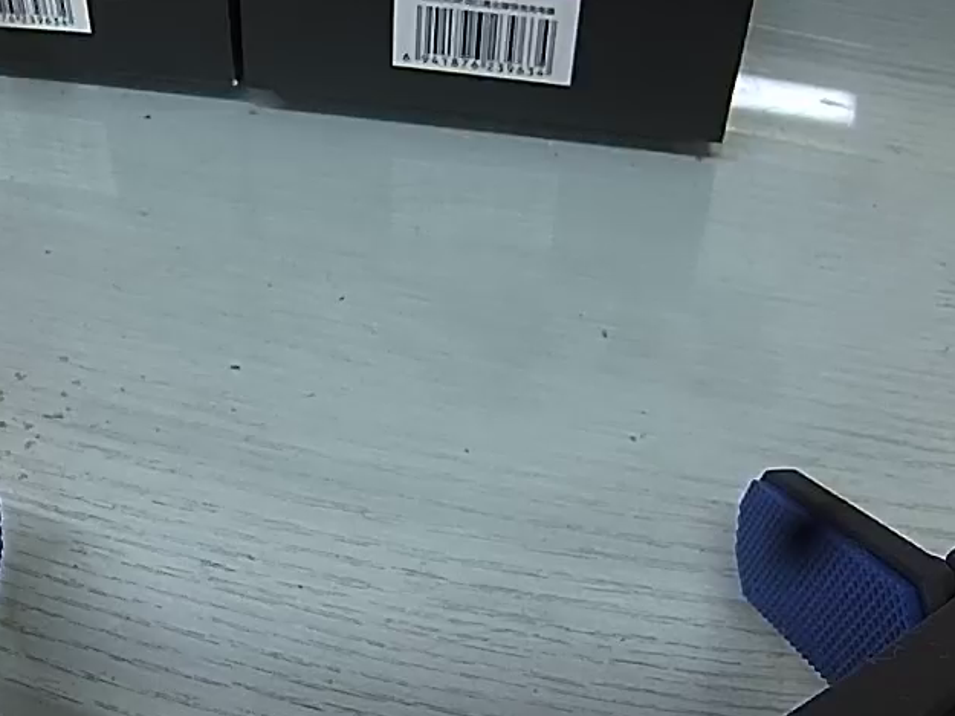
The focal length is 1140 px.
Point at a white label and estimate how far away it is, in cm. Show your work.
Position in the image: (443, 23)
Opposite edges: (393, 19), (575, 39)
Span in the image = √((575 - 393)² + (39 - 19)²) = 183 px
Real span ≈ 3.6 cm
Depth = focal length × real span / span in the image = 1140 × 3.6 / 183 = 22.4 cm
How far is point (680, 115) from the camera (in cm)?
22.6
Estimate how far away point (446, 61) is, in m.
0.229
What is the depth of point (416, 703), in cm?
14.1
